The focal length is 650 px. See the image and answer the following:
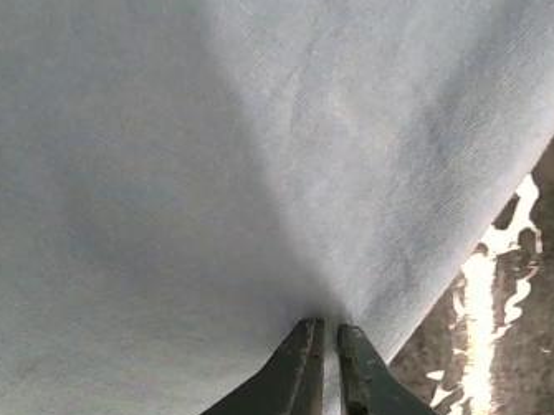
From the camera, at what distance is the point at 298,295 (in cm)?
14.3

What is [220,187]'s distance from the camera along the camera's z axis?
0.423 feet

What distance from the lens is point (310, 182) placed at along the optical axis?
0.433 ft

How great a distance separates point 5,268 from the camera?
0.413ft

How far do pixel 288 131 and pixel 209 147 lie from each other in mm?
15

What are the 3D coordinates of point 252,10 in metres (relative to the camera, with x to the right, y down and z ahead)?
(-0.004, -0.034, 0.114)

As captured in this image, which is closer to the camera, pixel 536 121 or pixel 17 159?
pixel 17 159

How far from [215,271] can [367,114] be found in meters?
0.045

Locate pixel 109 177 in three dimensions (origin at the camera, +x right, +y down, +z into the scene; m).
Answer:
(-0.031, -0.005, 0.124)

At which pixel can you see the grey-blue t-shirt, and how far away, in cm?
(136, 103), 11.8 cm

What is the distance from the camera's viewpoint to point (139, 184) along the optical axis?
0.412ft

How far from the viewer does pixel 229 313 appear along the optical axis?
143 millimetres

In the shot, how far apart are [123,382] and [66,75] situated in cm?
7.0

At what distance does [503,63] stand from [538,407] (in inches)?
4.61

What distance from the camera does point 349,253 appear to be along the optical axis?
14.1cm

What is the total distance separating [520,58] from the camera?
0.423 ft

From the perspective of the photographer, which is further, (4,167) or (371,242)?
(371,242)

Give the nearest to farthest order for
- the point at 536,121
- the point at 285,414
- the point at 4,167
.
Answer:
the point at 285,414
the point at 4,167
the point at 536,121
